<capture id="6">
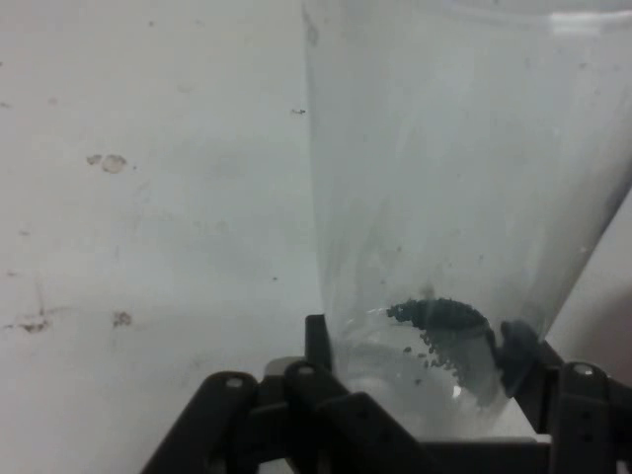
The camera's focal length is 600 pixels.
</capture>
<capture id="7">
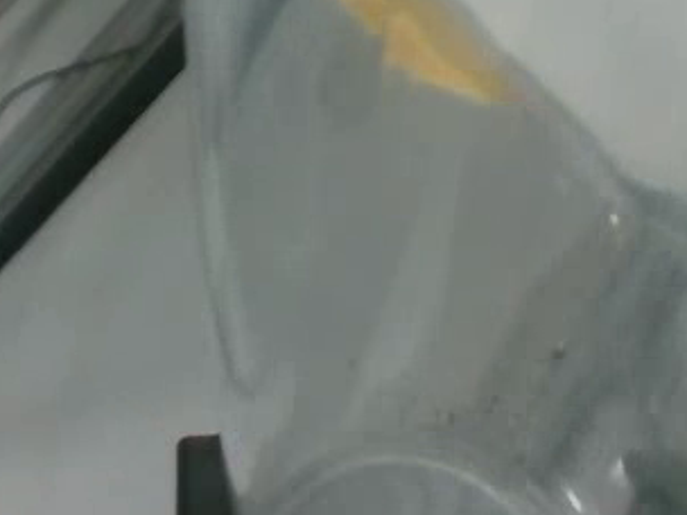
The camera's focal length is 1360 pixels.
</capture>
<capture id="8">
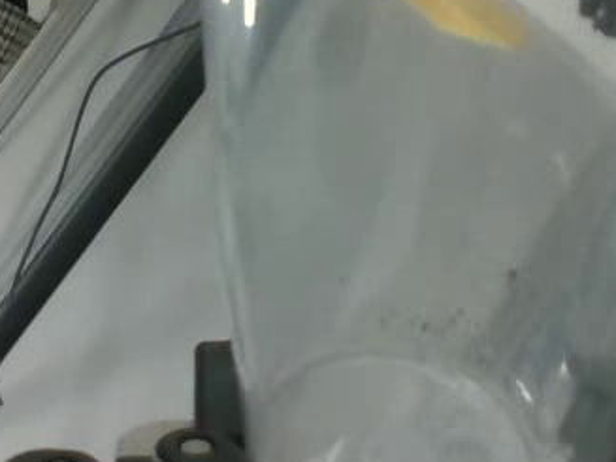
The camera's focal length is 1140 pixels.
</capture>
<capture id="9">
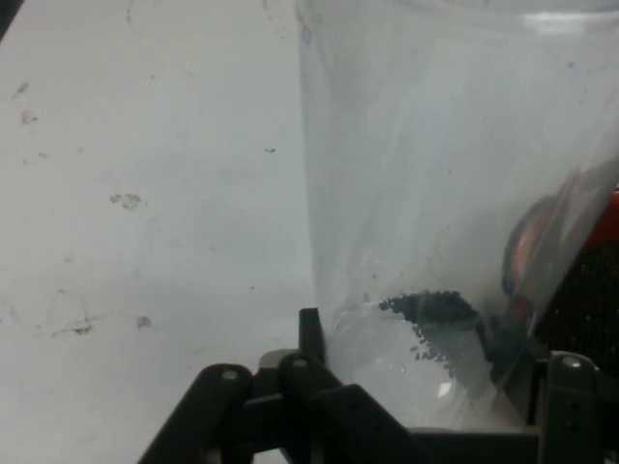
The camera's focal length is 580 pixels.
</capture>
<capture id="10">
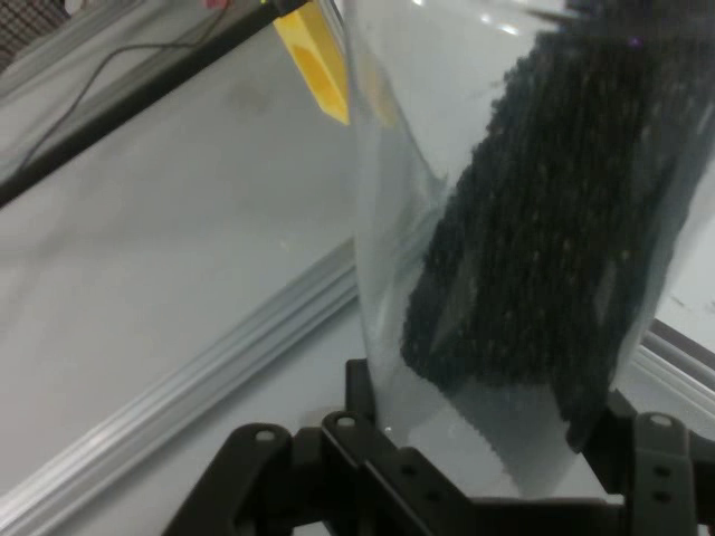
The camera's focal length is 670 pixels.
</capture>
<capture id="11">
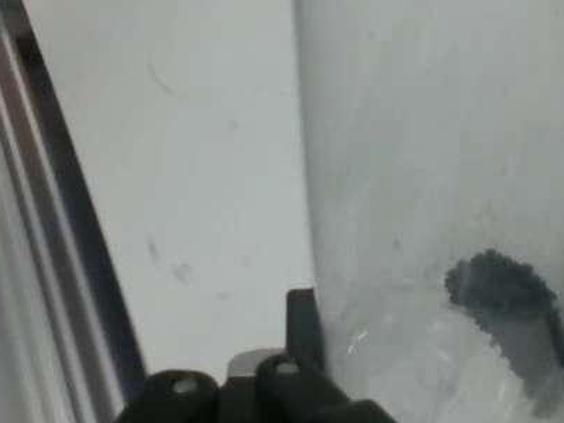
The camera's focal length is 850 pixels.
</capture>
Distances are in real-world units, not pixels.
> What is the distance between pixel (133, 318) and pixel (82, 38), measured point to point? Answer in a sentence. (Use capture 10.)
As the crow flies, pixel (133, 318) to pixel (82, 38) is 136.7 cm.
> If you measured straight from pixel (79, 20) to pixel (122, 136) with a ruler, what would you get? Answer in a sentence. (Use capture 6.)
A string stretched from pixel (79, 20) to pixel (122, 136) would measure 12.0 cm.
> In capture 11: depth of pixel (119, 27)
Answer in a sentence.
The camera is separated from pixel (119, 27) by 63.3 cm.
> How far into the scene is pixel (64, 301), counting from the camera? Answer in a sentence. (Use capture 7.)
From the look of it, pixel (64, 301) is 146.4 cm from the camera.
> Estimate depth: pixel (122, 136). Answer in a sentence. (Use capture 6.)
In camera coordinates, pixel (122, 136) has a depth of 32.0 cm.
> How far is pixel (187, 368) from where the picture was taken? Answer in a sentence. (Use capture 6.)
The estimated depth of pixel (187, 368) from the camera is 23.7 cm.
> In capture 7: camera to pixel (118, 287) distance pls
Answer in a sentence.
Pixel (118, 287) is at a depth of 141.9 cm.
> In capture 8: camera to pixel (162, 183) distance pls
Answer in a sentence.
Pixel (162, 183) lies at roughly 155.6 cm from the camera.
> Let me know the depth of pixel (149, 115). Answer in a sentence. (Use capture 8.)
From the lens, pixel (149, 115) is about 70.2 cm away.
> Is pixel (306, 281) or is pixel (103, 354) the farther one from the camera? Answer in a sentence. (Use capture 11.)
Of pixel (306, 281) and pixel (103, 354), the one with the larger depth is pixel (103, 354).
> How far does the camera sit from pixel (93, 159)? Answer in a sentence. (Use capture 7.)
The estimated depth of pixel (93, 159) from the camera is 72.1 cm.
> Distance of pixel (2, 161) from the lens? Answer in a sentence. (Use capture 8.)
Relative to the camera, pixel (2, 161) sits at a depth of 213.8 cm.
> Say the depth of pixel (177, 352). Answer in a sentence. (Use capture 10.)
The distance between the lens and pixel (177, 352) is 101.6 cm.
